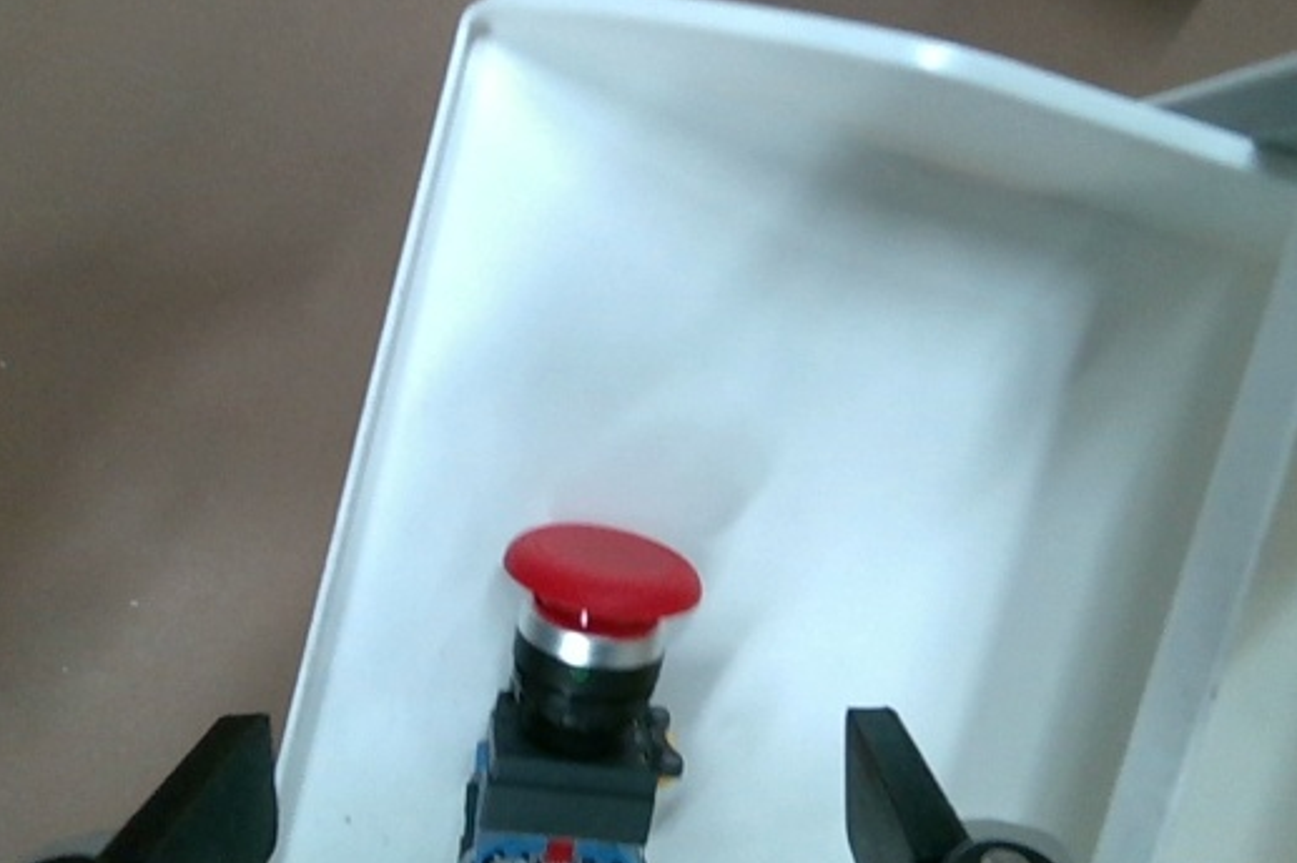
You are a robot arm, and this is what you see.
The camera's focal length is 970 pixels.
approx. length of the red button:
1.5 inches
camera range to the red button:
7.1 inches
